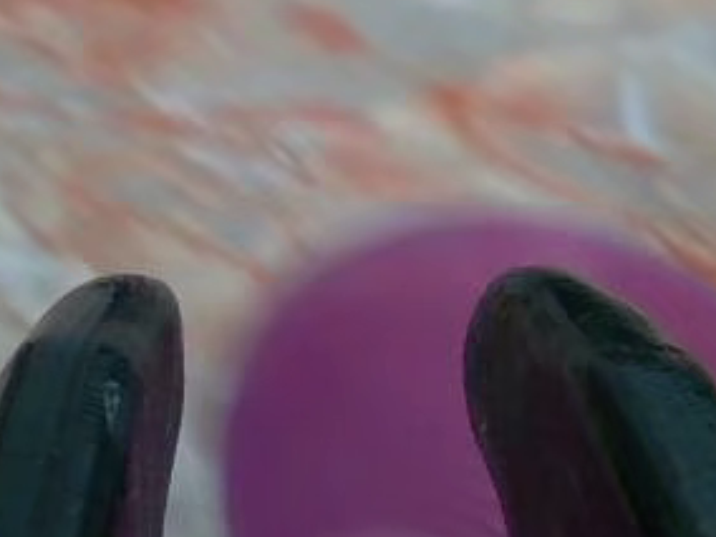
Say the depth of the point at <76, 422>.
68 mm
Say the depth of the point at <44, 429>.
67 mm
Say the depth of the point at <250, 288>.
235 mm
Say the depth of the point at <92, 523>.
62 mm
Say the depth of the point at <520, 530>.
94 mm
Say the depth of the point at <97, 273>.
231 mm
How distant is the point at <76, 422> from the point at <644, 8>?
302 mm
